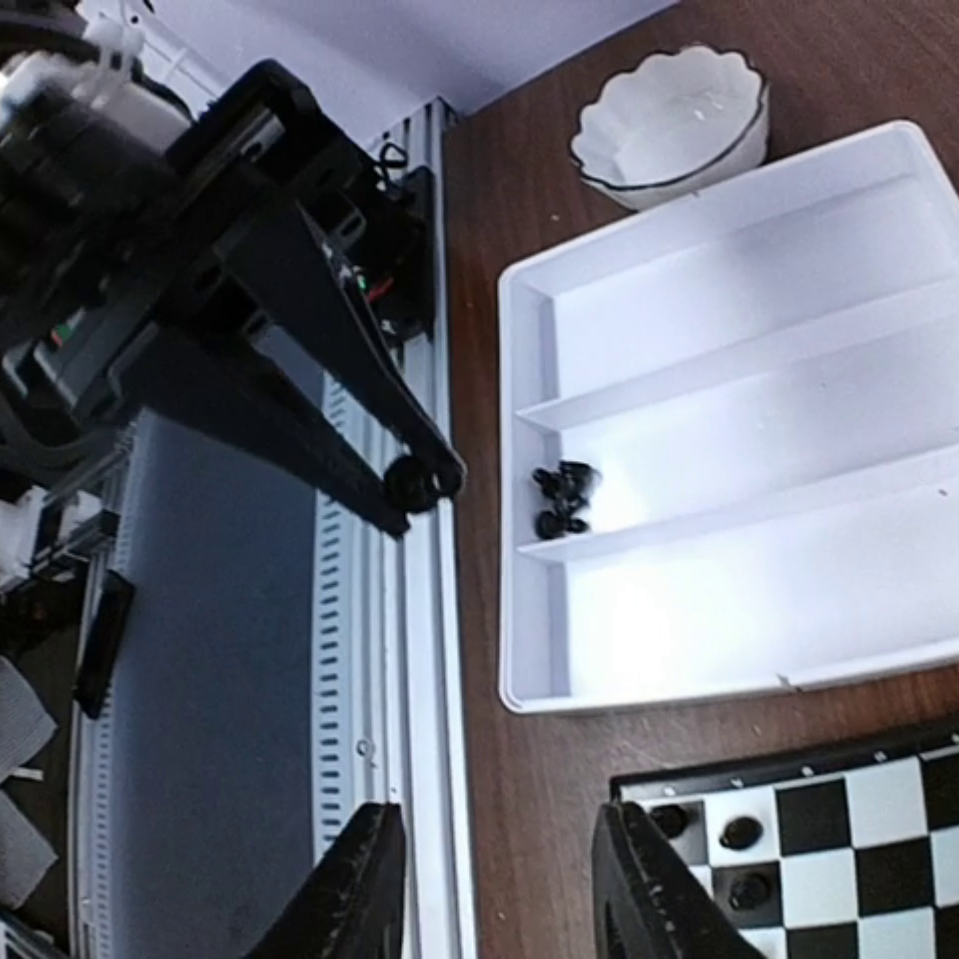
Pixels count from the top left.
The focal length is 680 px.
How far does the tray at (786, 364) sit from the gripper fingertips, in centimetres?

It's 30.1 centimetres.

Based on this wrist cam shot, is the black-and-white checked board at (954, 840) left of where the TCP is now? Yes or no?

no

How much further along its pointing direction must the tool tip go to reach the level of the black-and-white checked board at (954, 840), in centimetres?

Close to 6.0 centimetres.

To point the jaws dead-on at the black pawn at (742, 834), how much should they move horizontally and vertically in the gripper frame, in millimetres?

You'd move 106 millimetres right and 151 millimetres down.

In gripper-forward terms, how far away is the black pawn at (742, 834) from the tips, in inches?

The black pawn at (742, 834) is 4.0 inches ahead.

